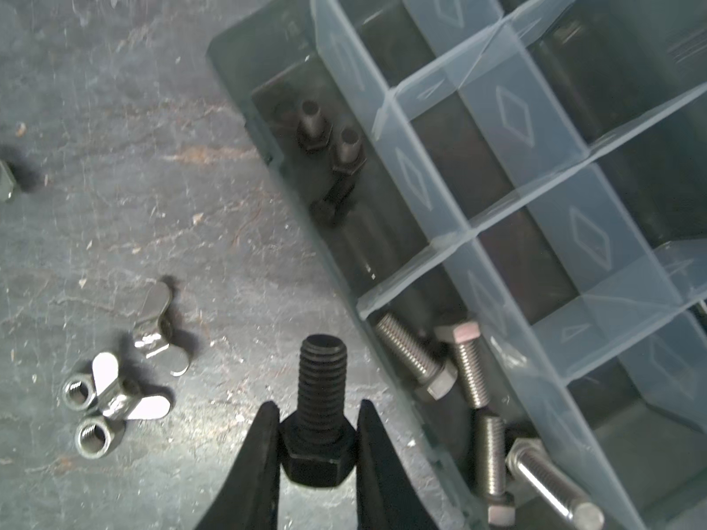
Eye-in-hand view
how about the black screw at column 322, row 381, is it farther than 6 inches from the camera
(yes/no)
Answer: No
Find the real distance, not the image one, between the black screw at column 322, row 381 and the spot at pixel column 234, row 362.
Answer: Approximately 5.4 inches
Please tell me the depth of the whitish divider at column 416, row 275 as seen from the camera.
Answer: Approximately 5.6 inches
